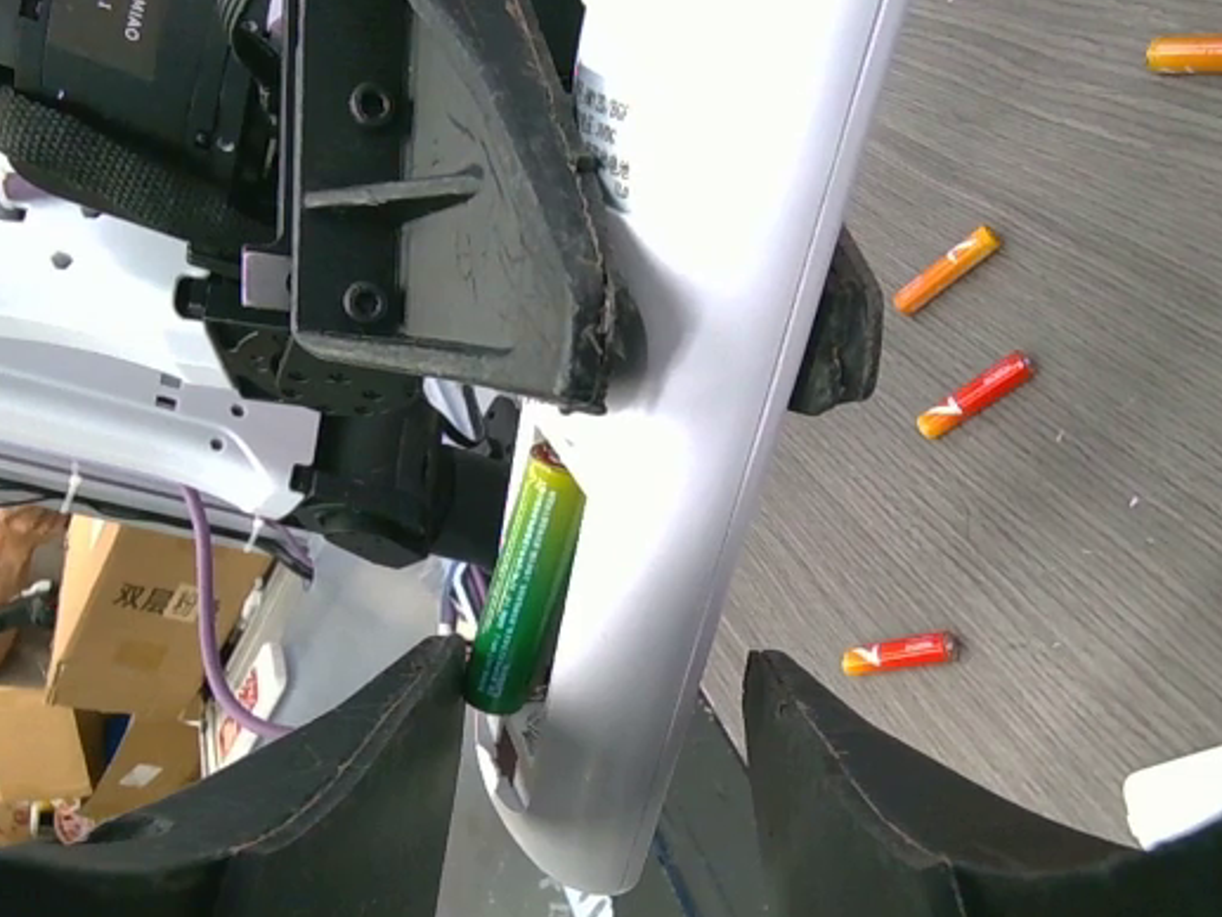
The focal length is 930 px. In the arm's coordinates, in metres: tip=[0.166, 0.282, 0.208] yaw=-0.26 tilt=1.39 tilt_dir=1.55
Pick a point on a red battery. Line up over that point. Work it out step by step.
Red battery: at (934, 648)
Where the gripper would land: (1134, 782)
Gap right in the image ≈ -0.054 m
Gap up in the image ≈ 0.050 m
Image right, in the arm's axes = (cos(yaw), sin(yaw)) = (cos(-0.26), sin(-0.26)) = (0.966, -0.257)
Image up, in the arm's axes = (-sin(yaw), cos(yaw)) = (0.257, 0.966)
Move = gap right × image right + gap up × image up = -0.054 × (0.966, -0.257) + 0.050 × (0.257, 0.966) = (-0.039, 0.062) m
Target = tip + move = (0.166, 0.282) + (-0.039, 0.062) = (0.127, 0.344) m
Distance to move = √((-0.039)² + 0.062²) = 0.073 m
Lined up to begin with (within 0.02 m)? 0.073 ≥ 0.02, so no
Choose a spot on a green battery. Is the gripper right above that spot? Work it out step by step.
Green battery: at (535, 561)
Where the gripper would land: (1134, 782)
Gap right in the image ≈ 0.016 m (measured in the arm's xy plane; from this camera angle, the point appears left of the landing spot)
Gap up in the image ≈ 0.005 m
Image right, in the arm's axes = (cos(yaw), sin(yaw)) = (cos(-0.26), sin(-0.26)) = (0.966, -0.257)
Image up, in the arm's axes = (-sin(yaw), cos(yaw)) = (0.257, 0.966)
Move = gap right × image right + gap up × image up = 0.016 × (0.966, -0.257) + 0.005 × (0.257, 0.966) = (0.017, 0.001) m
Target = tip + move = (0.166, 0.282) + (0.017, 0.001) = (0.183, 0.283) m
Distance to move = √(0.017² + 0.001²) = 0.017 m
Lined up (within 0.02 m)? 0.017 < 0.02, so yes
